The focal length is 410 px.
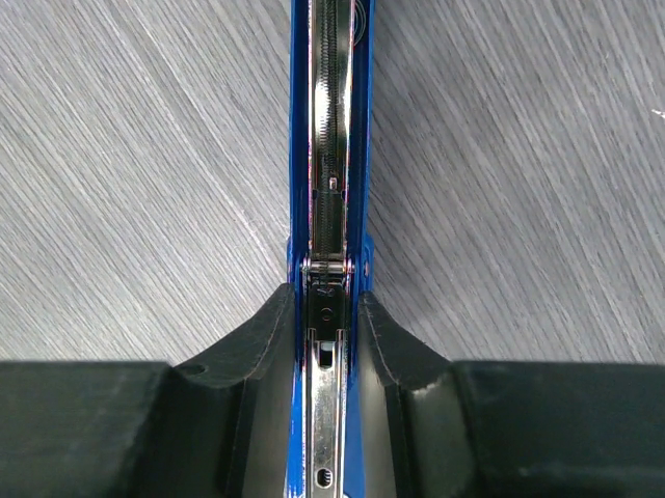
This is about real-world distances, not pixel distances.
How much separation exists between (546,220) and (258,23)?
0.397 ft

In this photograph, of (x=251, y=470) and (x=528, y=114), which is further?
(x=528, y=114)

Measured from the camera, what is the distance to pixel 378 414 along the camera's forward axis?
0.244ft

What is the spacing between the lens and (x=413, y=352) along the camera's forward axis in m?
0.09

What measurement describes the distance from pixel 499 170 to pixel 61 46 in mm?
164

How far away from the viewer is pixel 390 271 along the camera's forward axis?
157 millimetres

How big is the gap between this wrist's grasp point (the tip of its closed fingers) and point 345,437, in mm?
52

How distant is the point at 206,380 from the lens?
0.07 m

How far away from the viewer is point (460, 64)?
0.433ft

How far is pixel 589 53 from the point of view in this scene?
126 mm

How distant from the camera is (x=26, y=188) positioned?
16.8 cm

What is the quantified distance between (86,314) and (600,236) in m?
0.21

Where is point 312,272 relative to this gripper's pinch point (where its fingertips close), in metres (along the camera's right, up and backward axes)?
(-0.004, 0.010, 0.018)

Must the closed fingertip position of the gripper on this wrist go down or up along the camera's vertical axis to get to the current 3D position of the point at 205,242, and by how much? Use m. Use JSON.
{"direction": "up", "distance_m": 0.021}

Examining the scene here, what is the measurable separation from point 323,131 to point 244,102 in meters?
0.04

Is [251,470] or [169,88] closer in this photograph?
[251,470]

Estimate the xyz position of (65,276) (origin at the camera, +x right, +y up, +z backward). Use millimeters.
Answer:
(-119, -12, -179)

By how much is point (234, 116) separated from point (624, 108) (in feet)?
0.43

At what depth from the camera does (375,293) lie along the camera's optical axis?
0.527ft

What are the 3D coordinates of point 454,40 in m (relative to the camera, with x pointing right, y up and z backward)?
(0.039, 0.067, -0.130)

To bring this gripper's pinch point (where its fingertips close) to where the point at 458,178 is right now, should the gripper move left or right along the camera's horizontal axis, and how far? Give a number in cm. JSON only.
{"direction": "right", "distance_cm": 4.7}

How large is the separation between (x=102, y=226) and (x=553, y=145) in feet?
0.58

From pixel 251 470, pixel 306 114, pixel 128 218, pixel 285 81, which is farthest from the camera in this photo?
pixel 128 218

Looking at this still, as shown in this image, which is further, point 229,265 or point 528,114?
point 229,265

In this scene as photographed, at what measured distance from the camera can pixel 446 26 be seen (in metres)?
0.13

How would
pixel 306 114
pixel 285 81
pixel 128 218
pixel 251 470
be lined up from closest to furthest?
pixel 251 470 < pixel 306 114 < pixel 285 81 < pixel 128 218

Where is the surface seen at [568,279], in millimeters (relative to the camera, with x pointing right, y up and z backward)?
(87, -11, -149)
